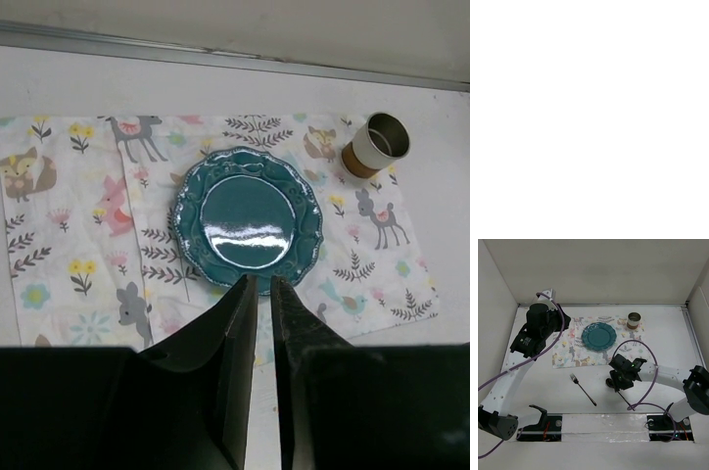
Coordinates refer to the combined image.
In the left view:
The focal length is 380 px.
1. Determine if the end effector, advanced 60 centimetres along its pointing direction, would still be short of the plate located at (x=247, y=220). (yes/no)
No
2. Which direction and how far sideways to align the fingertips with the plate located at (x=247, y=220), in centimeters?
left 3.3
